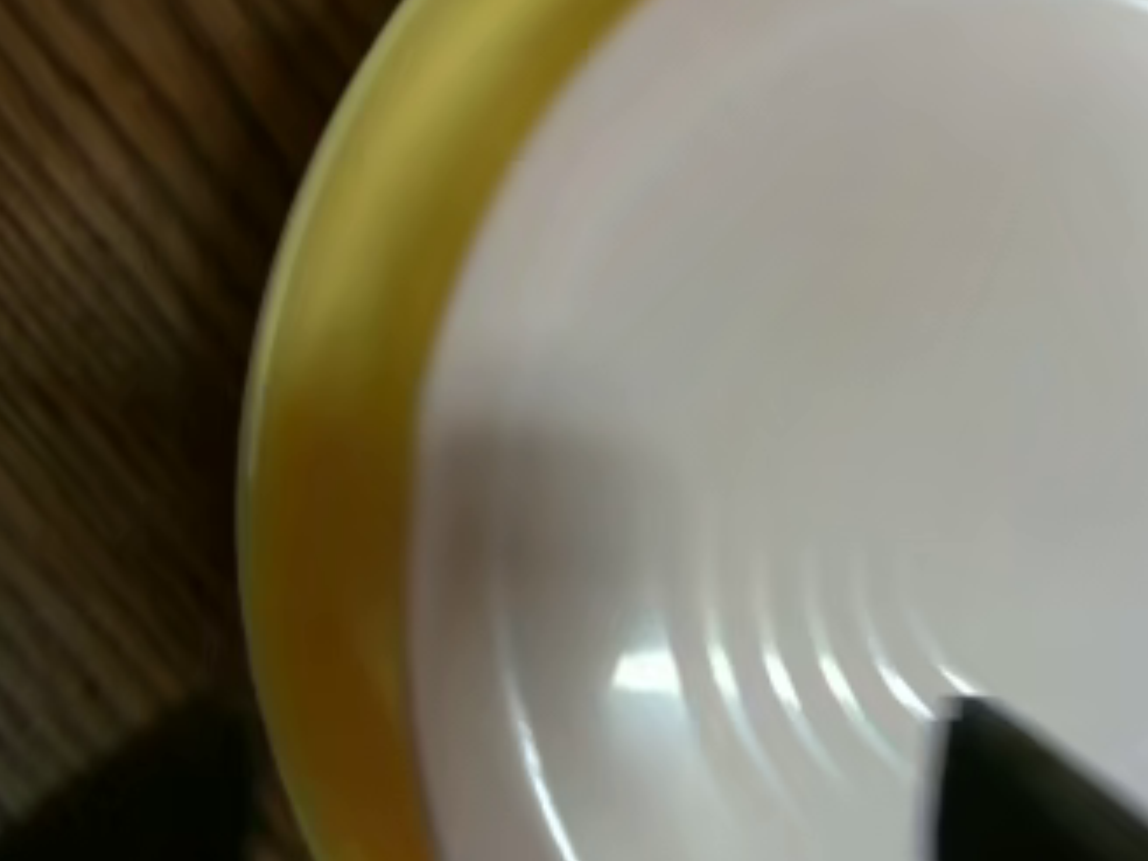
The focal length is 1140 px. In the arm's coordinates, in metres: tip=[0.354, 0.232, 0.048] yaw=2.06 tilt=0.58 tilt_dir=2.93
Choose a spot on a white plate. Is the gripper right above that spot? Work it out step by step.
White plate: at (1044, 379)
Where the gripper would land: (417, 595)
Offset right in the picture ~ 0.086 m
Offset up in the picture ~ 0.028 m
Picture right, in the arm's axes = (cos(yaw), sin(yaw)) = (cos(2.06), sin(2.06)) = (-0.470, 0.883)
Picture up, in the arm's axes = (-sin(yaw), cos(yaw)) = (-0.883, -0.470)
Move = offset right * picture right + offset up * picture up = 0.086 * (-0.470, 0.883) + 0.028 * (-0.883, -0.470) = (-0.065, 0.063) m
Target = tip + move = (0.354, 0.232) + (-0.065, 0.063) = (0.289, 0.295) m
Distance to move = sqrt((-0.065)**2 + 0.063**2) = 0.091 m
Lined up (within 0.02 m)? 0.091 >= 0.02, so no
